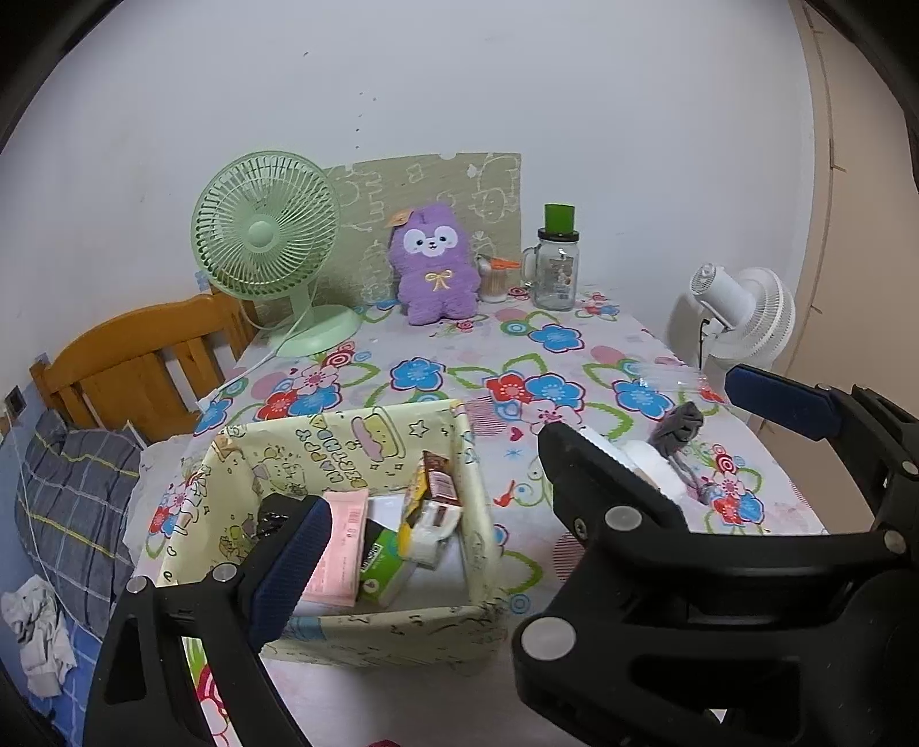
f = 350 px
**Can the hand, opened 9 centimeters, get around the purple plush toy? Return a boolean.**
False

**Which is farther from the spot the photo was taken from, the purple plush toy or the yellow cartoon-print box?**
purple plush toy

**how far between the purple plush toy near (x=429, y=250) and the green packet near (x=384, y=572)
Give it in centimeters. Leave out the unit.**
48.8

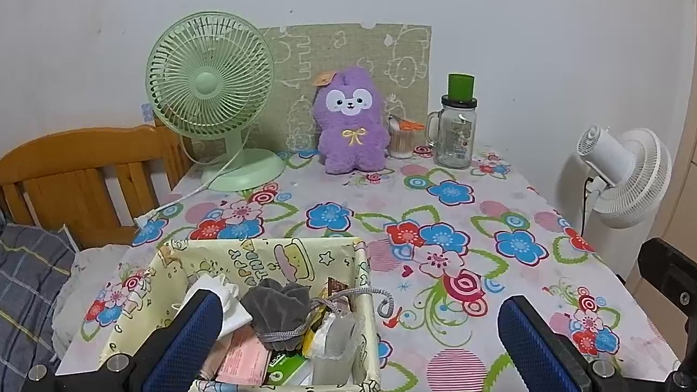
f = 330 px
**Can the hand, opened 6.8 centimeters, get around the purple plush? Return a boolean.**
False

